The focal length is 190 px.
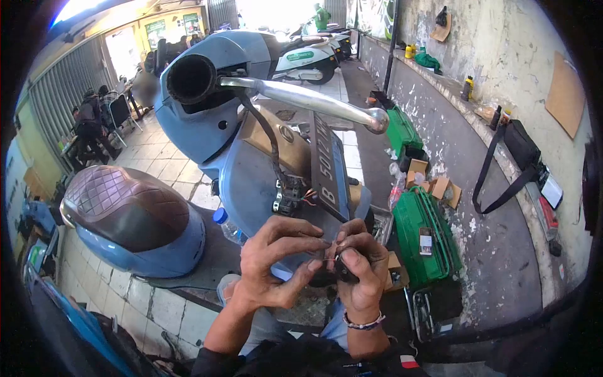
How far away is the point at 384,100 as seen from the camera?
7.307 feet

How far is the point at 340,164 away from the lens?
1.512 ft

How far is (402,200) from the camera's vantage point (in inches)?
44.69

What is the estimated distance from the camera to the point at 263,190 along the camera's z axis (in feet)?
1.00

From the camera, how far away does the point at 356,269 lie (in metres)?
0.20

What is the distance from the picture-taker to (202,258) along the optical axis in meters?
0.75

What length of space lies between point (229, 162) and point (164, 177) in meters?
1.96

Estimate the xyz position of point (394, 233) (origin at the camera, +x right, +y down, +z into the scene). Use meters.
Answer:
(0.619, 0.321, 1.182)

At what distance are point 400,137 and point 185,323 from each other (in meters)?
2.19

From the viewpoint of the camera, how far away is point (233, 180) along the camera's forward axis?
27.6cm

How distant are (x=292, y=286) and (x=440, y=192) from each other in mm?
1166

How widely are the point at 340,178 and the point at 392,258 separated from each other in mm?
833

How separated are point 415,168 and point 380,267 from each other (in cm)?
140.5

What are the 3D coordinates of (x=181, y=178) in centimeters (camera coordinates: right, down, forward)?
(-117.1, -7.9, 160.6)

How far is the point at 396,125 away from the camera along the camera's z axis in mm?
1641

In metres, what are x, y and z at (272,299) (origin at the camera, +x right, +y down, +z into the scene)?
(-0.037, 0.137, 0.205)

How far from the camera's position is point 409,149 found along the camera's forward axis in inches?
55.98
